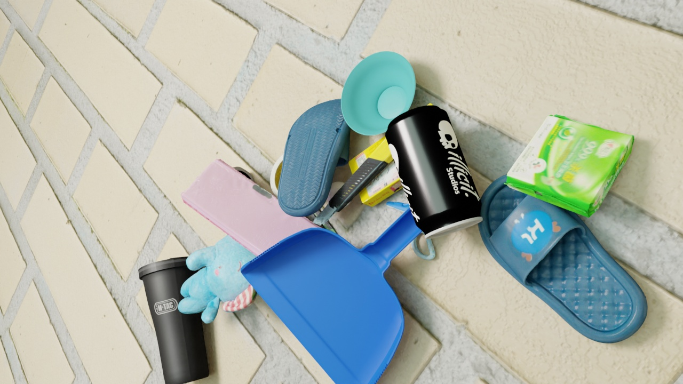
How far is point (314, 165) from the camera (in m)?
0.704
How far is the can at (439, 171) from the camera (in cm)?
58.8
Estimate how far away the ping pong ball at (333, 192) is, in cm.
72.7
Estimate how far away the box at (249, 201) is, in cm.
76.0
